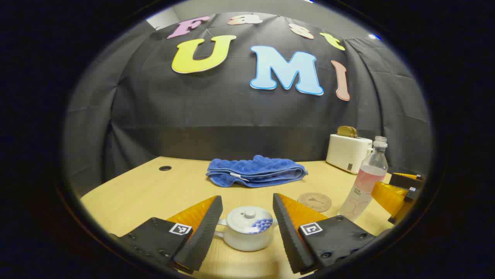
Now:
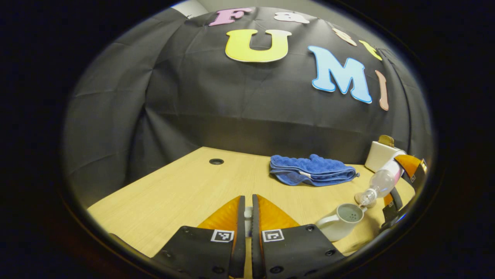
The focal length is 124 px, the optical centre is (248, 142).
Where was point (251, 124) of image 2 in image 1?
[194, 132]
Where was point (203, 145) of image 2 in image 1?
[159, 155]
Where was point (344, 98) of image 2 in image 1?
[289, 94]
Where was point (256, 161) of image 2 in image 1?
[200, 166]
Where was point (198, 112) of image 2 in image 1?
[150, 124]
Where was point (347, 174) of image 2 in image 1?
[293, 172]
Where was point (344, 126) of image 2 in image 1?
[292, 122]
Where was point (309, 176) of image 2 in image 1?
[240, 177]
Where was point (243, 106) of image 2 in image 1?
[185, 115]
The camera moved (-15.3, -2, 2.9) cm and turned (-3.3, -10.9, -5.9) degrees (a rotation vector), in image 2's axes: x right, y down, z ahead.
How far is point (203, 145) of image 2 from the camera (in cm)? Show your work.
Match in image 1: (159, 155)
Lens distortion: too large to triangulate
Depth ≈ 62.5 cm
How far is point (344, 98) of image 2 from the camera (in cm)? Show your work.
Match in image 1: (289, 94)
Lens distortion: too large to triangulate
Depth ≈ 43.2 cm
